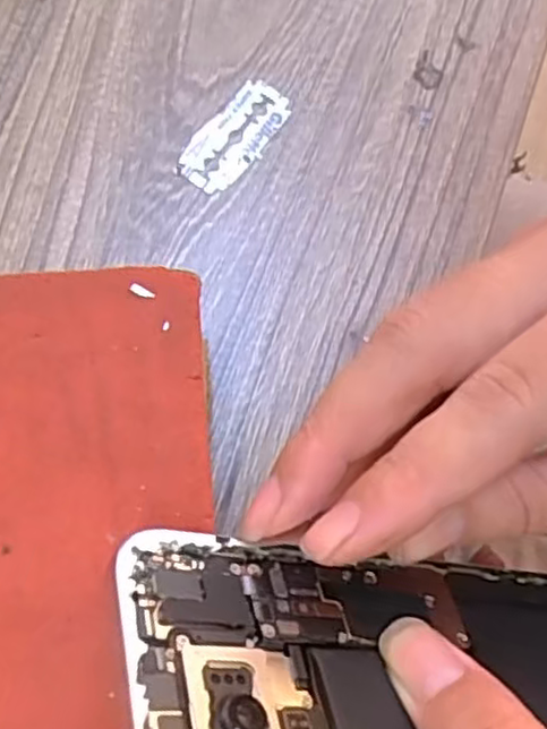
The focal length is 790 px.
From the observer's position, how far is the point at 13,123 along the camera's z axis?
0.856 ft

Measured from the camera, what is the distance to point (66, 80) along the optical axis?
266 mm

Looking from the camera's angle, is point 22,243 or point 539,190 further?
point 539,190

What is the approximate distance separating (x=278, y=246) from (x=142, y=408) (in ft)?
0.276

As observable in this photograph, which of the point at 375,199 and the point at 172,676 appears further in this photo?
the point at 375,199

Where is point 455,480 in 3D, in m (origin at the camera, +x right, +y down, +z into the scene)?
(0.039, 0.025, 0.172)

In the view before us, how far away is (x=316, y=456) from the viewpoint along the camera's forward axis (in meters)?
0.184

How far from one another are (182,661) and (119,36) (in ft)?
0.691

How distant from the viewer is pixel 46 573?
184 mm

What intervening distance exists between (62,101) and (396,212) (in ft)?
0.383

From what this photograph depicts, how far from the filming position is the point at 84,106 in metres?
0.265

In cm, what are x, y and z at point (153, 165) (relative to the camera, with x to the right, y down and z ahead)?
(-4.0, -6.5, 26.1)

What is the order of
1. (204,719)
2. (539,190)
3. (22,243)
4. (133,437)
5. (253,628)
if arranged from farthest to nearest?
1. (539,190)
2. (22,243)
3. (133,437)
4. (253,628)
5. (204,719)

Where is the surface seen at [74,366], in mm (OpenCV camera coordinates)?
(-51, 1, 198)

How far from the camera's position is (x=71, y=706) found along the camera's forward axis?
17.6cm

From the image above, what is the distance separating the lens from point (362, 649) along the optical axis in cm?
18.6

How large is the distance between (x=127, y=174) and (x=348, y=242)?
75 millimetres

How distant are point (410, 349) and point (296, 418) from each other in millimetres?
67

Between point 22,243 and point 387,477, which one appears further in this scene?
point 22,243

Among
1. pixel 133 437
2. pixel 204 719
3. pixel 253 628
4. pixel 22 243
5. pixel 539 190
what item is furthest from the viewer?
pixel 539 190

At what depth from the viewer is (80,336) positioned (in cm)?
20.0

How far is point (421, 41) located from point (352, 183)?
0.057 metres

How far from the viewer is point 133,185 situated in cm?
25.8
